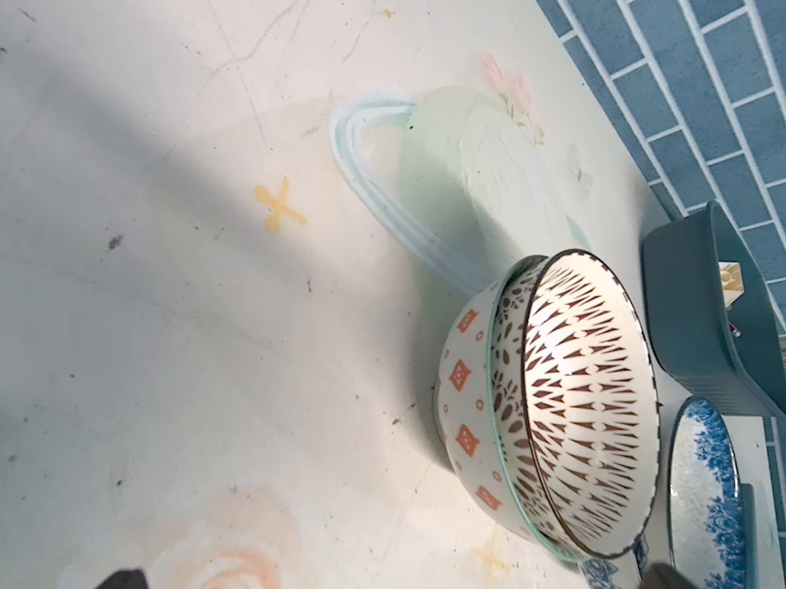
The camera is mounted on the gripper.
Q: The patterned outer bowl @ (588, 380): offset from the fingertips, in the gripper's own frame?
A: right 4.0 inches, down 2.6 inches, forward 5.7 inches
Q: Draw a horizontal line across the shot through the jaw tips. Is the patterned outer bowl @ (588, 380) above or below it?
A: above
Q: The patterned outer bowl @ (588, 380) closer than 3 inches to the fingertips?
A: no
